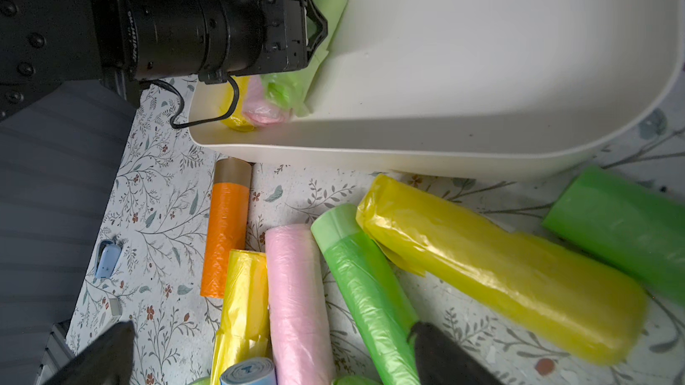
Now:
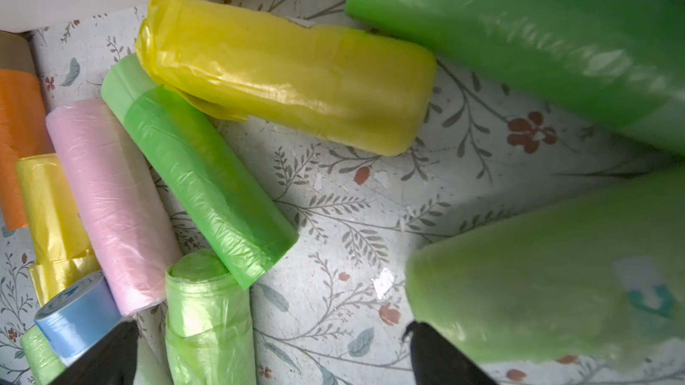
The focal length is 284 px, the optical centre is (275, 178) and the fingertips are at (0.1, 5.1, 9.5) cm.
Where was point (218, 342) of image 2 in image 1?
out of view
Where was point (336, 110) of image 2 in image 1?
[537, 307]
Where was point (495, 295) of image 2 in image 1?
out of view
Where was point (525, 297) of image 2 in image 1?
out of view
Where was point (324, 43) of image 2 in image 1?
[527, 250]
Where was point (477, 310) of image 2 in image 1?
out of view
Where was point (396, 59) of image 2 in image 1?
[603, 282]
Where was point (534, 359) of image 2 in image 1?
out of view
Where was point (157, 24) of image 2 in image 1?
[378, 197]
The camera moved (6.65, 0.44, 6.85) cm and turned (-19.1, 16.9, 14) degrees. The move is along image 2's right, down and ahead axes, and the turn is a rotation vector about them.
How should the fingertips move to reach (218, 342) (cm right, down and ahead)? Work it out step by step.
Match in image 1: out of view, so can't triangulate
Depth by eye ≈ 16.5 cm
Right of the camera ≈ -3.3 cm
Down from the camera ≈ 8.9 cm
From the fingertips = (right, down, depth) − fingertips = (-3.3, 8.9, 16.5) − (0.1, 5.1, 9.5) = (-3.4, 3.8, 7.0) cm
Between the fingers? no
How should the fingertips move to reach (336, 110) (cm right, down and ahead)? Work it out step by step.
Match in image 1: (537, 307)
Lens distortion: small
With the camera's turn undone = (537, 307) rotated by (19.1, -16.9, -14) degrees = (411, 150)
Shift in x = 411 − 336 = 75 px
Pixels from centre = 411 − 275 = 136 px
Depth = (focal length × move right − pixels from centre × move ahead) ÷ shift = (284 × 6.65 − 136 × 6.85) ÷ 75 = (1888.6 − 931.6) ÷ 75 = 957 ÷ 75 = 12.8 cm
Right of the camera ≈ 2.7 cm
Down from the camera ≈ -2.8 cm
From the fingertips = (right, down, depth) − fingertips = (2.7, -2.8, 12.8) − (0.1, 5.1, 9.5) = (2.6, -7.9, 3.3) cm
Between the fingers? no
